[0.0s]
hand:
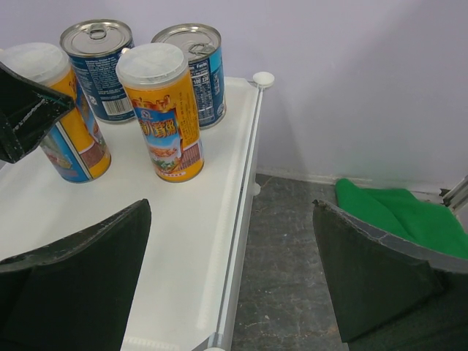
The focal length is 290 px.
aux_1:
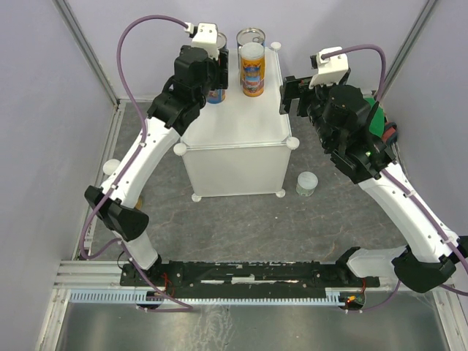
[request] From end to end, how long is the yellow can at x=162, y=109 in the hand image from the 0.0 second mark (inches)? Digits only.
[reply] 6.0
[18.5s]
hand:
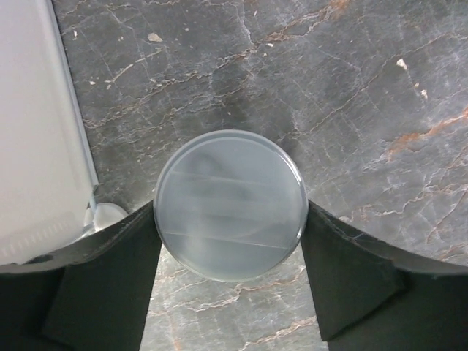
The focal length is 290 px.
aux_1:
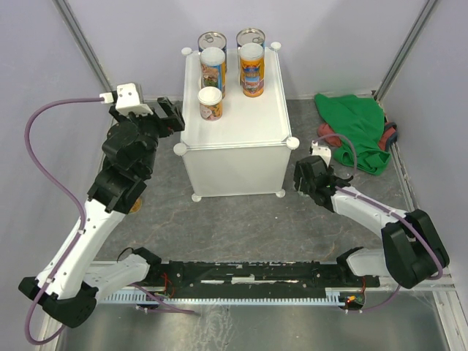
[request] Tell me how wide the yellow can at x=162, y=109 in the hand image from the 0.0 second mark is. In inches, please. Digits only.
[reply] 2.3
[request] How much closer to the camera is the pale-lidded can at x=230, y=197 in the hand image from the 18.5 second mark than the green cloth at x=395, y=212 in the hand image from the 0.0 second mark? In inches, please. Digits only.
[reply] 19.9
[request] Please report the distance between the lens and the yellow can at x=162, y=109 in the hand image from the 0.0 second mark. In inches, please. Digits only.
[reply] 10.5
